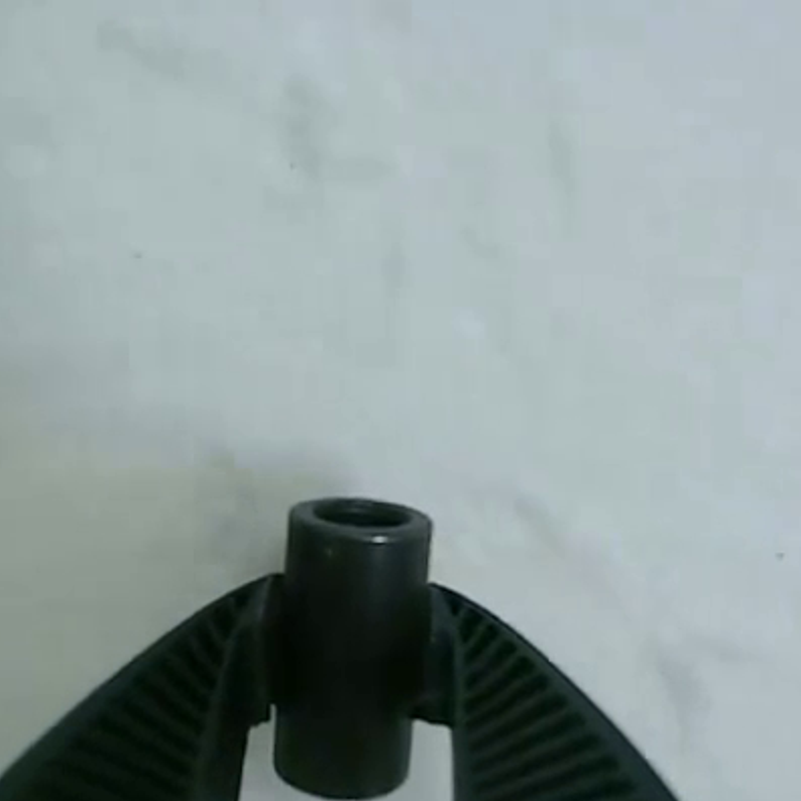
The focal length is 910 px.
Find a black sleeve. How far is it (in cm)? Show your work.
Position in the image: (358, 648)
Edges: (337, 799), (367, 498)
Span in pixels = sqrt((367 - 337)^2 + (799 - 498)^2) = 302 px
Real span ≈ 4.1 cm
Distance from the camera = focal length * real span / span in pixels = 910 * 4.1 / 302 = 12.4 cm
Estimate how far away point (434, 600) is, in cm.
12.5
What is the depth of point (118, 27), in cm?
13.4
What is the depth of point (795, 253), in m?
0.135
